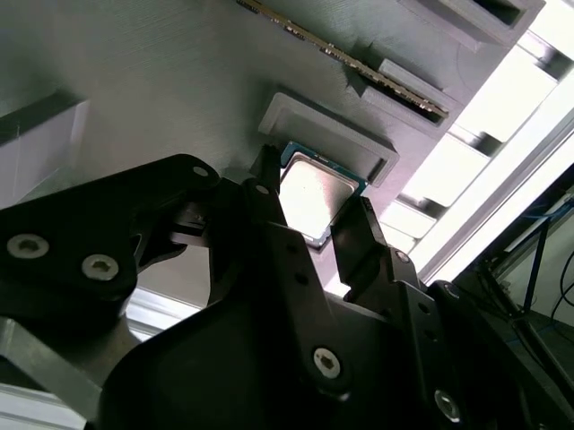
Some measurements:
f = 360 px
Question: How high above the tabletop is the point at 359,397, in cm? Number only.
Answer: 11.5

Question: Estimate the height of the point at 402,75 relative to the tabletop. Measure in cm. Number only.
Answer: 2.8

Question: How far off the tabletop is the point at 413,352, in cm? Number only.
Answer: 10.5

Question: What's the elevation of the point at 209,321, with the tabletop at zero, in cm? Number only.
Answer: 10.3

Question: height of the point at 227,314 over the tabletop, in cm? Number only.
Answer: 10.1

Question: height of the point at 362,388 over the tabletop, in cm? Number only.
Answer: 11.3

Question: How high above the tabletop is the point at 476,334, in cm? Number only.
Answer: 9.1

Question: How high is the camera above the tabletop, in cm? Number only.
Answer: 15.1

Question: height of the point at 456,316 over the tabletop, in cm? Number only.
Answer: 8.4

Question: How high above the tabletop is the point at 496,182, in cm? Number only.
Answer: 0.0

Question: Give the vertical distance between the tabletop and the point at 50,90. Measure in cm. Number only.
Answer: 0.0

